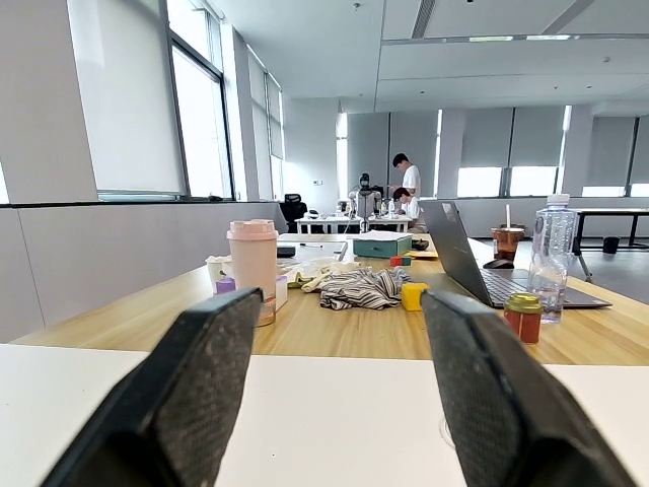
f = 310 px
the spot at pixel [381, 314] compared to the spot at pixel [490, 324], nearer: spot at pixel [490, 324]
point-to-point distance the spot at pixel [501, 234]–the spot at pixel [381, 314] (centimeters): 51.9
depth reading for the spot at pixel [506, 262] (centimeters): 83.8
the spot at pixel [490, 324]–the spot at pixel [506, 262] distance (centimeters): 88.5
the spot at pixel [331, 303] depth value (centimeters): 59.6
the spot at pixel [207, 436] ↔ the spot at pixel [320, 329] distance (centimeters): 43.9
the spot at pixel [320, 329] depth (centimeters): 50.0
lens-to-spot at pixel [501, 234] distance (centimeters): 86.4
